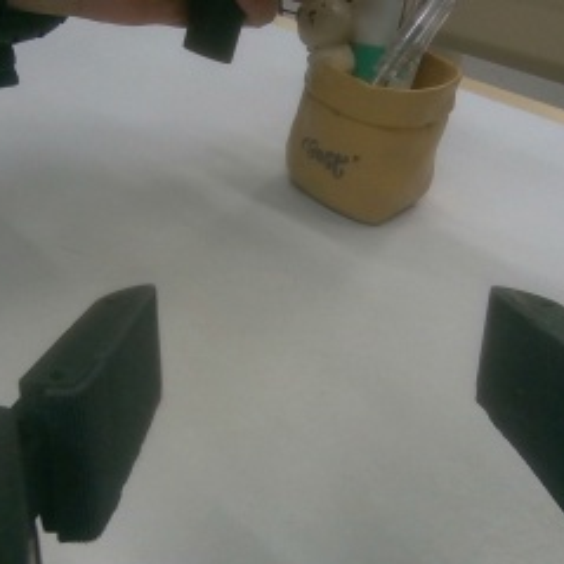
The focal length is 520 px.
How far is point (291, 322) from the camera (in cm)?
22.7
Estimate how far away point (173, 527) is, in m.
0.157
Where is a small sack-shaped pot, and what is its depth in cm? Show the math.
Location: (366, 128)
Opposite edges: (299, 109), (435, 149)
Span in pixels = √((435 − 299)² + (149 − 109)²) = 142 px
Actual span ≈ 7.5 cm
Depth = focal length × actual span / span in pixels = 520 × 7.5 / 142 = 27.5 cm
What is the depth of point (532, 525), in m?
0.166
